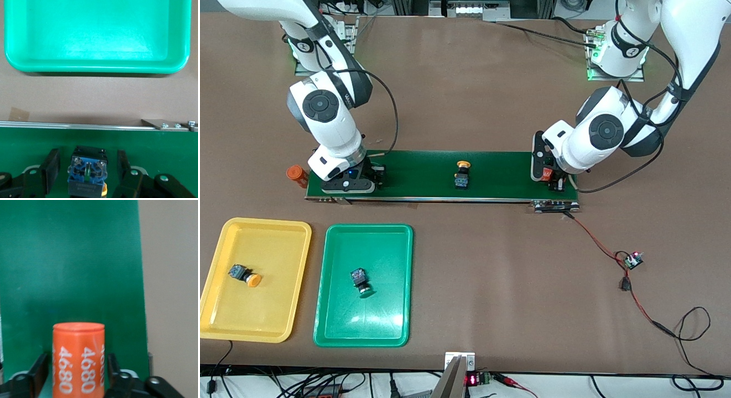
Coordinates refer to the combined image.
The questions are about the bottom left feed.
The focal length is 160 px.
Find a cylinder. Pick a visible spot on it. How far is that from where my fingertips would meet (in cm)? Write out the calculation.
Where the fingertips would meet: at (77, 361), depth ≈ 16.4 cm
Cylinder: at (79, 365), depth ≈ 12.9 cm
Ahead = object depth - fingertip depth = 12.9 - 16.4 = -3.5 cm
Right of the fingertips ≈ 0.3 cm
Down from the fingertips ≈ -1.0 cm
Distance = √(ahead² + right² + down²) = √((-3.5)² + 0.3² + (-1.0)²) = 3.7 cm
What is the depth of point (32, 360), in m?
0.16
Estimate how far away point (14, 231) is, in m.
0.16
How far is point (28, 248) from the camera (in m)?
0.16
